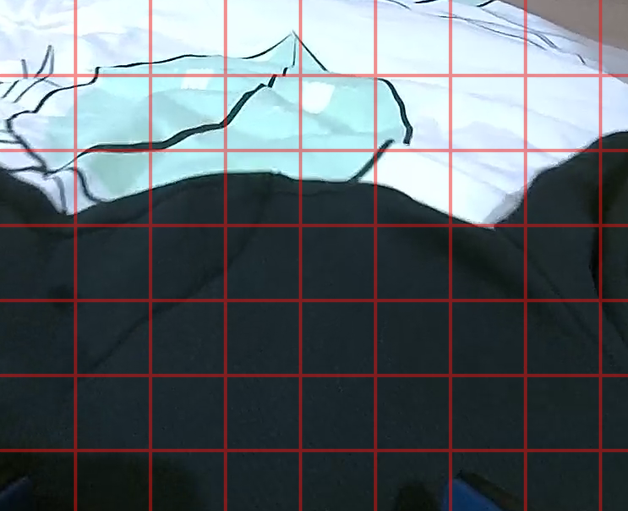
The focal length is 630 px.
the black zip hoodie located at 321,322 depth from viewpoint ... 18.9cm.
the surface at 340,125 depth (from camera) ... 35.5cm.
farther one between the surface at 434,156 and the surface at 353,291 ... The surface at 434,156.
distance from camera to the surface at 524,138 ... 37.8cm.
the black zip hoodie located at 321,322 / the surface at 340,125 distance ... 19.2cm.
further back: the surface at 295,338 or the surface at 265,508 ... The surface at 295,338.
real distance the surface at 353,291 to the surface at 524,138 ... 22.8cm.
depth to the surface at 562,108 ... 42.5cm.
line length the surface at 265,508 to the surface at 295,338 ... 5.8cm.
